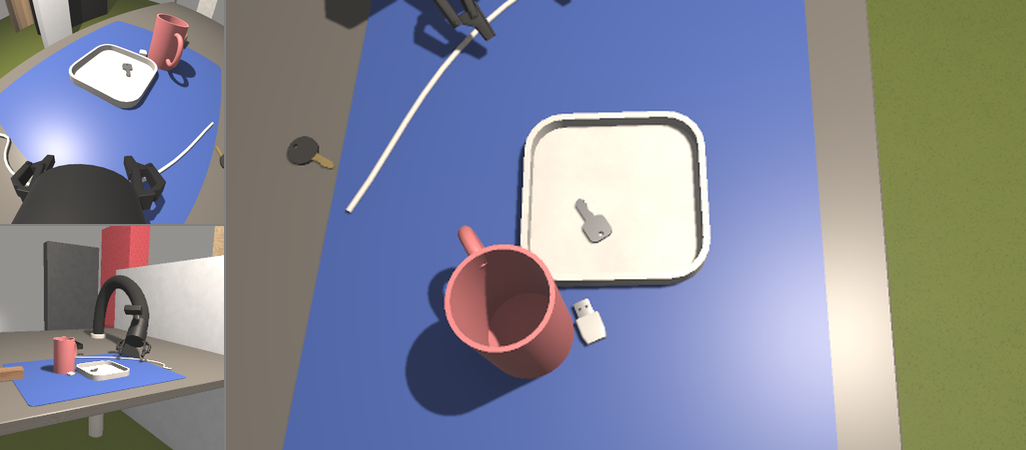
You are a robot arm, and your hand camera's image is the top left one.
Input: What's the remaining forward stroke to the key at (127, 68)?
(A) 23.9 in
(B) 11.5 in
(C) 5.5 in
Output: C
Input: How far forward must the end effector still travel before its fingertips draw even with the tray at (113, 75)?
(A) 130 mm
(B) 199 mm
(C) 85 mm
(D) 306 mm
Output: A
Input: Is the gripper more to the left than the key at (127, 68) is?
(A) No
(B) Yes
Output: B
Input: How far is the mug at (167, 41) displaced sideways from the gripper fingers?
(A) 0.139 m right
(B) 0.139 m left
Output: A
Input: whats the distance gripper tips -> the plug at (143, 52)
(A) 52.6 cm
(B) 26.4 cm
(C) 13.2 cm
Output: B
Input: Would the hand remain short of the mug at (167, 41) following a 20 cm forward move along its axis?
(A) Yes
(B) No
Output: B
